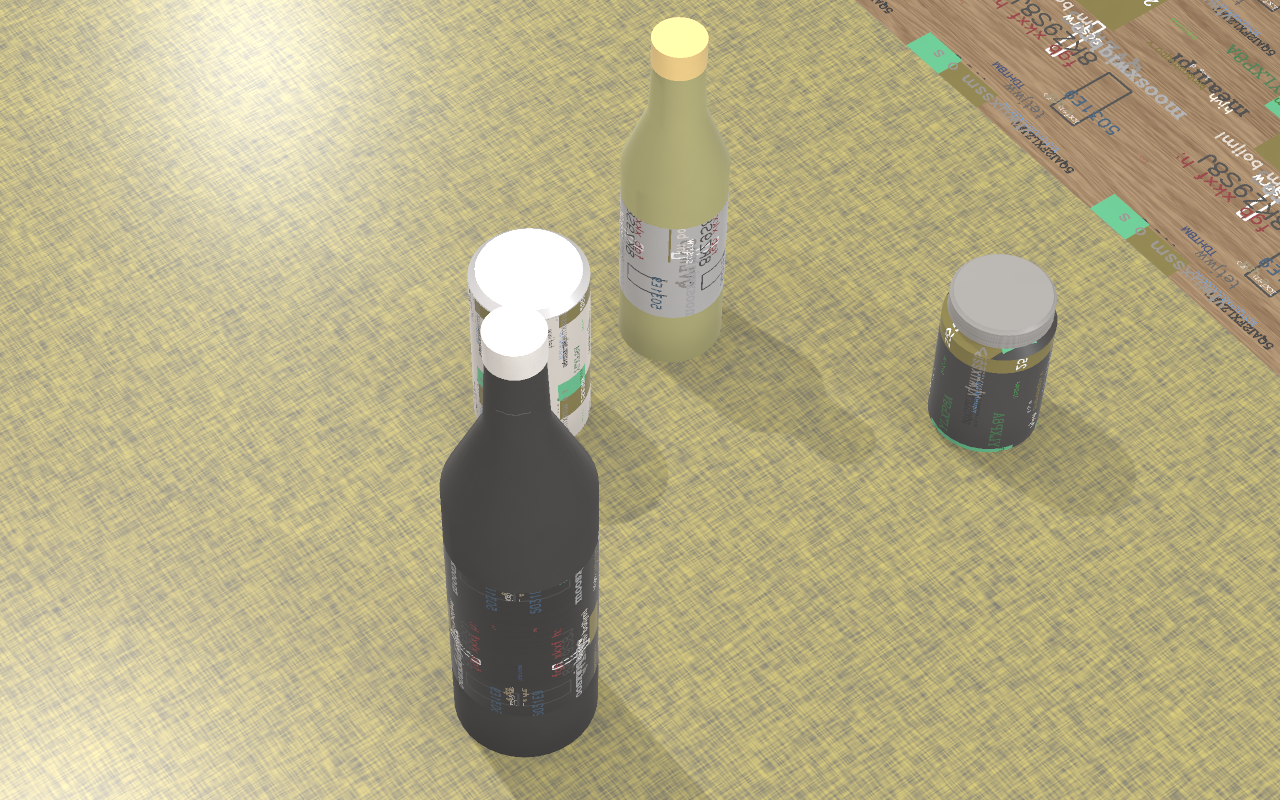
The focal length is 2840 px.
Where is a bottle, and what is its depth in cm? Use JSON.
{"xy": [521, 554], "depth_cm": 133.2}
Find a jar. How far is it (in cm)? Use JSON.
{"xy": [993, 353], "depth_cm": 153.1}
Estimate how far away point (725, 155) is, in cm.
154.2
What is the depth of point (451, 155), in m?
1.74
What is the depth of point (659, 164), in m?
1.52
